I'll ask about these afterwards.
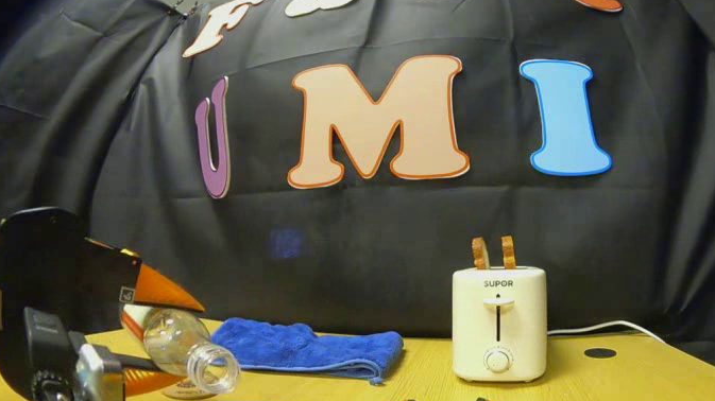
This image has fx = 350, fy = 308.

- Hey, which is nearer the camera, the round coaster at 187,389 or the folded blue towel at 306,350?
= round coaster
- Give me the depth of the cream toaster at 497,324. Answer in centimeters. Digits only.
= 37.1
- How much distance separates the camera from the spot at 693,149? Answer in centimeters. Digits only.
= 44.0
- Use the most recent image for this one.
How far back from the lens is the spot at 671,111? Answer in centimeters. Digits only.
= 47.4
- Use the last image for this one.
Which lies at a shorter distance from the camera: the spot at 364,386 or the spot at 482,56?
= spot at 364,386
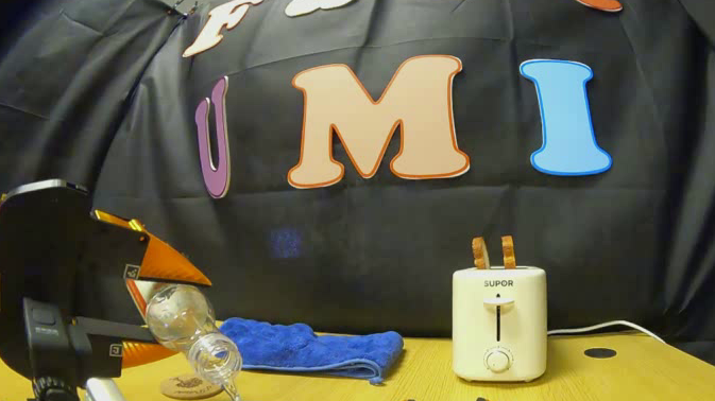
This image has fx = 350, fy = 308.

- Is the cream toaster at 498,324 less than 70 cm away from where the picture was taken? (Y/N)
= Y
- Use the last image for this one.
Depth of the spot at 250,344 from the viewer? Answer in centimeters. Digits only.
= 52.4
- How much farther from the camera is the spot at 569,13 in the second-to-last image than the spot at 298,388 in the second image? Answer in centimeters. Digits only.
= 23.7
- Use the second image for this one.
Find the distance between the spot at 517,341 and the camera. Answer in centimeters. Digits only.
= 35.4
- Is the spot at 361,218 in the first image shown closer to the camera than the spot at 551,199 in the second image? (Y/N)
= N
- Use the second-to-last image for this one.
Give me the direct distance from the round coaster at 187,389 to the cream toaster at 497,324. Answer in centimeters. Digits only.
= 42.5
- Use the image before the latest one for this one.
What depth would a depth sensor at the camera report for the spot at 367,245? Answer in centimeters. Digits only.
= 70.3
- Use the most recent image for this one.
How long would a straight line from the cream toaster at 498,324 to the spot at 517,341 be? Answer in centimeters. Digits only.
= 3.6
